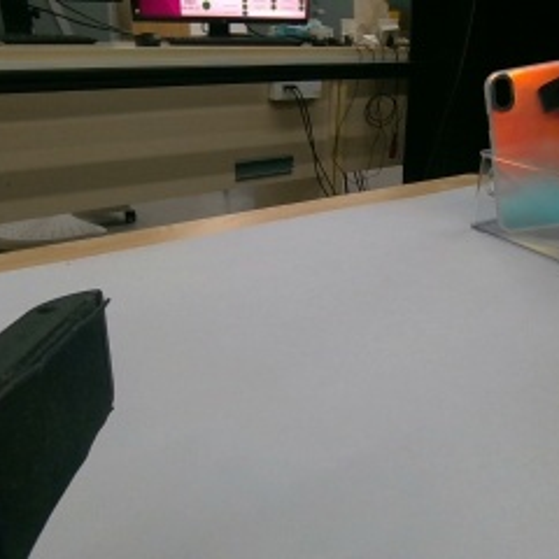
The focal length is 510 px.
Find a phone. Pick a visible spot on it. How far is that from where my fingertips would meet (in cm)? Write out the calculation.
Where the fingertips would meet: at (330, 312), depth ≈ 11.4 cm
Phone: at (532, 133), depth ≈ 45.0 cm
Ahead = object depth − fingertip depth = 45.0 − 11.4 = 33.6 cm
Right of the fingertips ≈ 21.0 cm
Down from the fingertips ≈ -13.8 cm
Straight-line distance = √(ahead² + right² + down²) = √(33.6² + 21.0² + (-13.8)²) = 42.0 cm
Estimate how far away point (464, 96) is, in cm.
137.0
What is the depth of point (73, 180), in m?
1.352
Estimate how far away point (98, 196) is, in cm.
140.7
